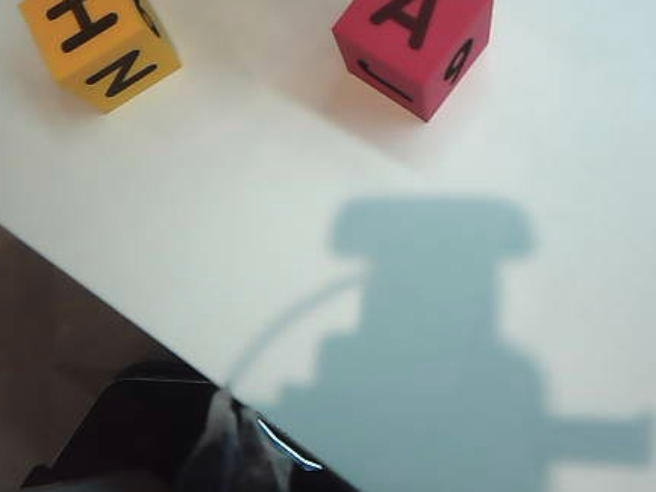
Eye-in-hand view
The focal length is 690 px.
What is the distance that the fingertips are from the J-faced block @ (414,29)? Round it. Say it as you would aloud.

Twenty-three centimetres

